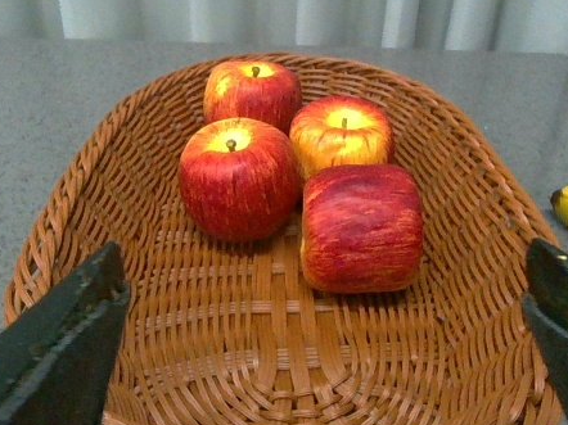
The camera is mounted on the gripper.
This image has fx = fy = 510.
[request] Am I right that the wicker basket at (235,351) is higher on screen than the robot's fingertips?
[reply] no
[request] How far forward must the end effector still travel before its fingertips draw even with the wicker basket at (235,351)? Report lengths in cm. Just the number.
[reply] 8.5
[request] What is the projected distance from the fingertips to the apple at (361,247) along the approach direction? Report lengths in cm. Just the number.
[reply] 10.9
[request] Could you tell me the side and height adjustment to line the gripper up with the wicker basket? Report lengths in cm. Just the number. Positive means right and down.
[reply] -2.4, 14.3
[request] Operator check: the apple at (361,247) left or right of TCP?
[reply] right
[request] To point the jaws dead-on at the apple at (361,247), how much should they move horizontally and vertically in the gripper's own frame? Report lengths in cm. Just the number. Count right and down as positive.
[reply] 3.6, 9.8
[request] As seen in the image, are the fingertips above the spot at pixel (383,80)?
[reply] no
